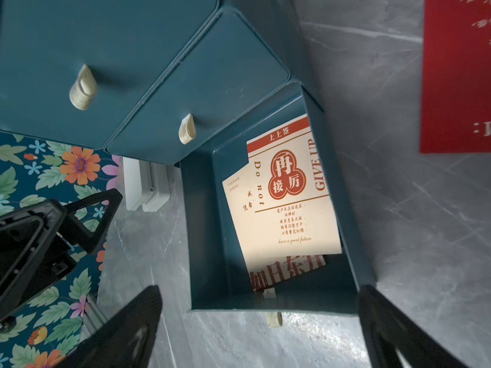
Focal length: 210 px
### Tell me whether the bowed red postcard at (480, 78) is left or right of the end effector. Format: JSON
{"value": "right"}

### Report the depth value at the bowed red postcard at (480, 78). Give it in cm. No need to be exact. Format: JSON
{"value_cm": 15}

